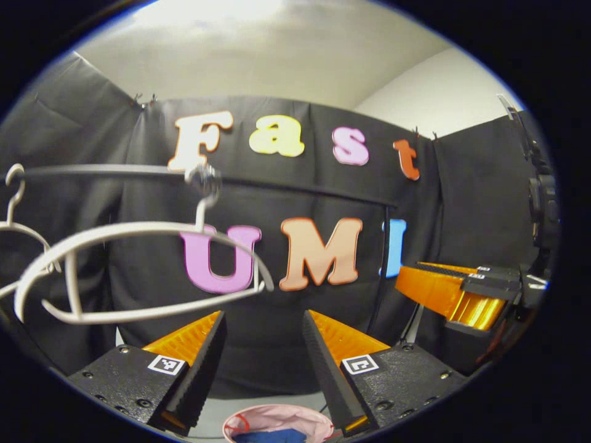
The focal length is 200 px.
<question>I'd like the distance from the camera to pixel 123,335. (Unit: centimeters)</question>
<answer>Approximately 48.9 cm.</answer>
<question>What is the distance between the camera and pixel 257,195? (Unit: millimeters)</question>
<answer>669 mm.</answer>
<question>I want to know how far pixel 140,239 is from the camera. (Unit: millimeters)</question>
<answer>Around 589 mm.</answer>
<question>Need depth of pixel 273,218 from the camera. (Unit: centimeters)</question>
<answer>Estimated at 67.2 cm.</answer>
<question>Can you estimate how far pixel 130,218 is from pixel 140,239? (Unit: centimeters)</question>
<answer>roughly 11.4 cm</answer>
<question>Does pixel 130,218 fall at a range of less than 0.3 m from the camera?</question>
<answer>No.</answer>
